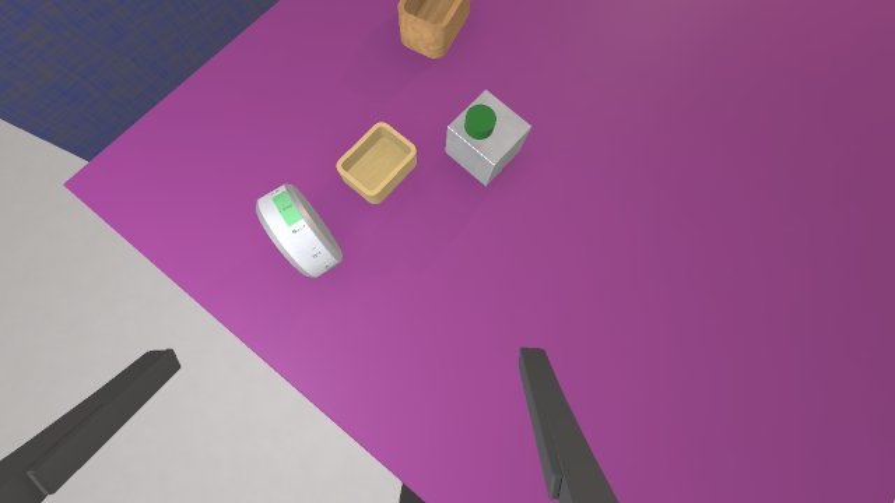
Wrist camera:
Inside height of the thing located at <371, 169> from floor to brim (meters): 0.020
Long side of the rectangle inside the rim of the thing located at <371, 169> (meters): 0.064
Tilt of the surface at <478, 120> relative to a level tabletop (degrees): 1
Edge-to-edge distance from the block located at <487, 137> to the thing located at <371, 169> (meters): 0.034
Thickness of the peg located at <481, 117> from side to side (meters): 0.030
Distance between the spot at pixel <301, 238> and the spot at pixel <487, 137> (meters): 0.197
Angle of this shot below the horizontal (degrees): 77
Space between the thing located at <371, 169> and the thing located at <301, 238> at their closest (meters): 0.043
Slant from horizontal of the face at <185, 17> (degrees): 90
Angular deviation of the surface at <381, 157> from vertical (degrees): 90
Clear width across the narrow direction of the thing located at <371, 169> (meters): 0.045
